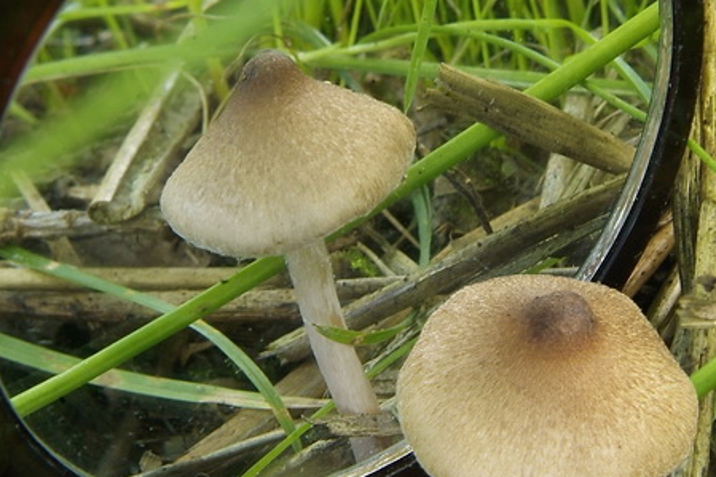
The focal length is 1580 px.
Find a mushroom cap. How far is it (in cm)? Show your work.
Position in the image: (544, 399)
Endpoints: (401, 374), (694, 425)
Apparent size = √((694 − 401)² + (425 − 374)²) = 297 px
Actual size ≈ 2.3 cm
Depth = focal length × actual size ÷ apparent size = 1580 × 2.3 ÷ 297 = 12.2 cm
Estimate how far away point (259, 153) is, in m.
0.13
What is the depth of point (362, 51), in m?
0.14
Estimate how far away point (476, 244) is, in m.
0.15
